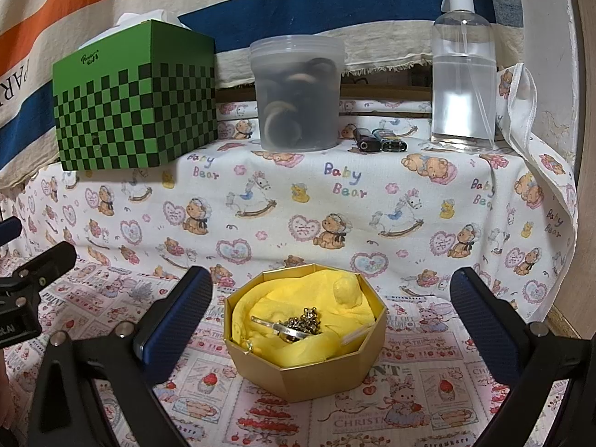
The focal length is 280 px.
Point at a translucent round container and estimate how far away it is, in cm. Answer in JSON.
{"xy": [297, 70], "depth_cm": 22.7}
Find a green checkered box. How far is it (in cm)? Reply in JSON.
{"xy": [133, 97], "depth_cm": 19.3}
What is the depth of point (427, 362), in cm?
18.1
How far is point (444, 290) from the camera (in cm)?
26.4
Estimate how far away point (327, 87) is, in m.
0.244
